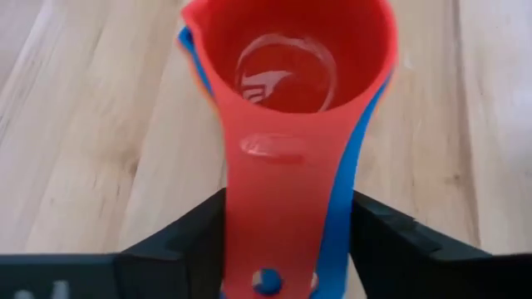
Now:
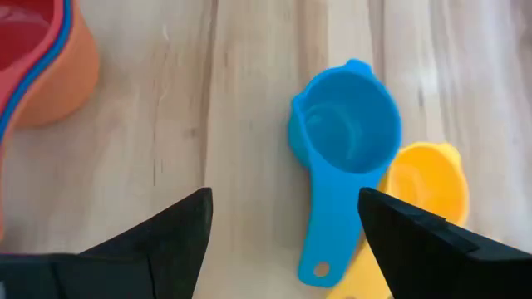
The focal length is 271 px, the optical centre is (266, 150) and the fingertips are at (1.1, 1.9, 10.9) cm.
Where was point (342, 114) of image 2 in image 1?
out of view
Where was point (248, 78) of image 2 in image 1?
[511, 110]
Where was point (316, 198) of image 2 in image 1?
out of view
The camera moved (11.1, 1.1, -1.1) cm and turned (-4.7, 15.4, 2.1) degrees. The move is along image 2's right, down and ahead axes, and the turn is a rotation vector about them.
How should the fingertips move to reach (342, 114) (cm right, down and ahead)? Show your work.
Match in image 1: out of view, so can't triangulate
Depth ~ 19.7 cm
Right of the camera = (x - centre x) * depth / focal length = (342 - 266) * 19.7 / 271 = 5.5 cm
Down from the camera = (y - centre y) * depth / focal length = (114 - 150) * 19.7 / 271 = -2.6 cm
Offset = (right, down, depth) - fingertips = (5.5, -2.6, 19.7) - (1.1, 1.9, 10.9) = (4.4, -4.5, 8.8) cm
Between the fingers? no
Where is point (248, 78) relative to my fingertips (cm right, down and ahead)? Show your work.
Match in image 1: (511, 110)
Lens distortion: small
With the camera's turn undone = (511, 110) rotated by (4.7, -15.4, -2.1) degrees = (403, 89)
Shift in x = 403 - 248 = 155 px
Pixels from centre = 403 - 266 = 137 px
Depth = (focal length * move right - pixels from centre * move ahead) / shift = (271 * 11.1 - 137 * (-1.1)) / 155 = (3008.1 - (-150.7)) / 155 = 3158.8 / 155 = 20.4 cm
Right of the camera = (x - centre x) * depth / focal length = (248 - 266) * 20.4 / 271 = -1.4 cm
Down from the camera = (y - centre y) * depth / focal length = (78 - 150) * 20.4 / 271 = -5.4 cm
Offset = (right, down, depth) - fingertips = (-1.4, -5.4, 20.4) - (1.1, 1.9, 10.9) = (-2.5, -7.3, 9.5) cm
Between the fingers? no
